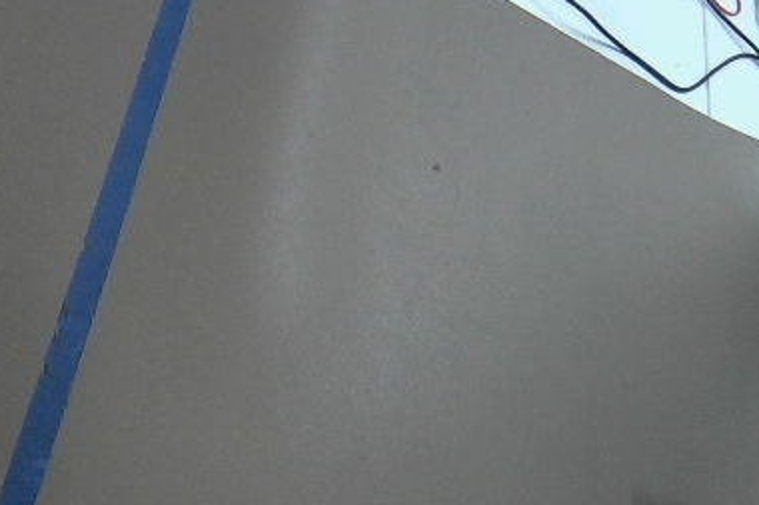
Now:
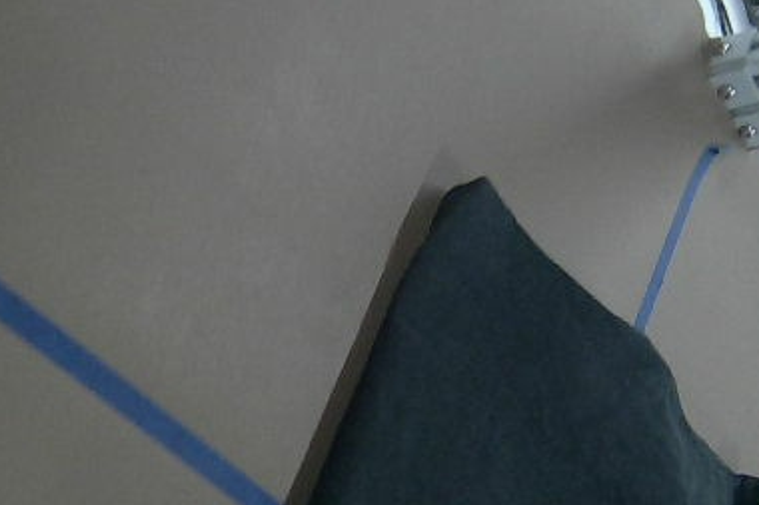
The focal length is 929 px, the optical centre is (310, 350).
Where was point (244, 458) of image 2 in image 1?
out of view
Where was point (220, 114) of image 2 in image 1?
out of view
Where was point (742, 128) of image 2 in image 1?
out of view
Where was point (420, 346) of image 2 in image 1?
out of view
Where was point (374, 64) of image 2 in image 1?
[542, 468]
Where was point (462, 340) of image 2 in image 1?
out of view
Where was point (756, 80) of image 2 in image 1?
out of view
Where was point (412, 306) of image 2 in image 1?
out of view
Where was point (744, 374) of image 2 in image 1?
out of view
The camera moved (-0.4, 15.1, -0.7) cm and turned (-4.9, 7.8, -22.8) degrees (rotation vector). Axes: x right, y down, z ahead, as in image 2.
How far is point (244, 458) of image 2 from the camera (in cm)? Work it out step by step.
Match in image 1: out of view, so can't triangulate
Depth by eye ≈ 32.3 cm
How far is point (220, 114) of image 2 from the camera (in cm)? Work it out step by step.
Match in image 1: out of view, so can't triangulate
Depth by eye ≈ 32.2 cm
